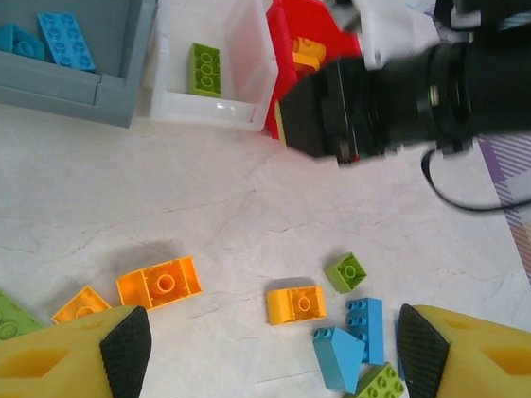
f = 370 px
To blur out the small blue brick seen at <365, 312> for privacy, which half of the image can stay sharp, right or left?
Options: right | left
left
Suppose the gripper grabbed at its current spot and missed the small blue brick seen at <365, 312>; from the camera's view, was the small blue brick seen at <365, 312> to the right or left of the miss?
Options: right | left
right
